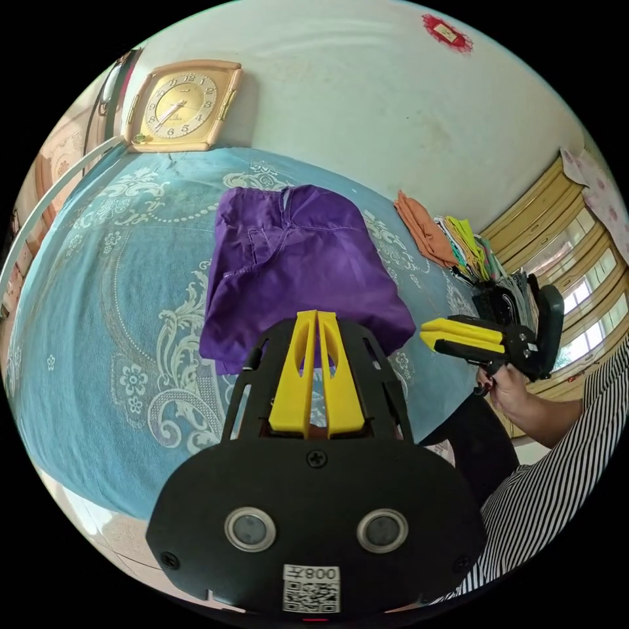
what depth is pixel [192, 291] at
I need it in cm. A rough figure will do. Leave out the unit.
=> 24
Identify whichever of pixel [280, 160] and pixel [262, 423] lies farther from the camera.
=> pixel [280, 160]
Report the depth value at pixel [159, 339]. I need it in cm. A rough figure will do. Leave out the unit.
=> 19
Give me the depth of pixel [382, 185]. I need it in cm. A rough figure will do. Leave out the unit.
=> 84
